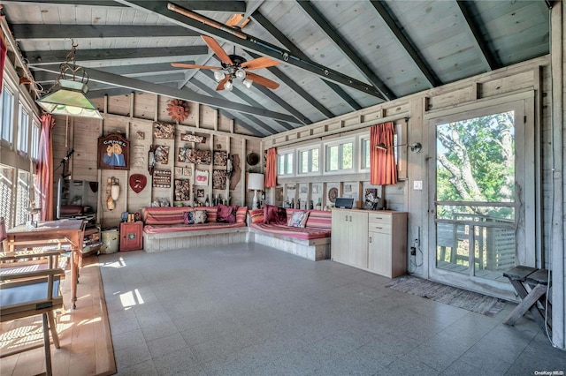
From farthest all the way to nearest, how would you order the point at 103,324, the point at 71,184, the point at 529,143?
the point at 71,184 → the point at 529,143 → the point at 103,324

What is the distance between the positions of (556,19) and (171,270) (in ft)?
17.4

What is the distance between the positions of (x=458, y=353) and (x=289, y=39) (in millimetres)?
4290

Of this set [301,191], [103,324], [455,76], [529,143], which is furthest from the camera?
[301,191]

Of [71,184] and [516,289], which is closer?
[516,289]

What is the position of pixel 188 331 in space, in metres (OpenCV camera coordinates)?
(-0.83, 1.27, 2.39)

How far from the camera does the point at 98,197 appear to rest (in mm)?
5836

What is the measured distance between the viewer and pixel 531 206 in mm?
3115

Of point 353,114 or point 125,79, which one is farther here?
point 353,114

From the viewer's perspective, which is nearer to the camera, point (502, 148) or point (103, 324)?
point (103, 324)

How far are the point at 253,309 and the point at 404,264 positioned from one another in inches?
104

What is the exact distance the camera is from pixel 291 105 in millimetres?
6180

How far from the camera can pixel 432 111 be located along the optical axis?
13.5 feet

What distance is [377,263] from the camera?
168 inches

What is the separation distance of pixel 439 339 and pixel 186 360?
209cm

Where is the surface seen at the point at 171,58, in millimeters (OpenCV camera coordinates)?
(-2054, -2378, 4969)

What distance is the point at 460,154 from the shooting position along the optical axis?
3.79 m

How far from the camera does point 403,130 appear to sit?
15.0ft

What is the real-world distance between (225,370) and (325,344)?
82 centimetres

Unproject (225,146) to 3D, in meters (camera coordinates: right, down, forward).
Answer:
(-1.62, -1.18, 7.59)

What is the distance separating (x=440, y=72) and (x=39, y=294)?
5.06m

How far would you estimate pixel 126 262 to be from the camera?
15.6ft

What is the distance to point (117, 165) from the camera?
6074 millimetres
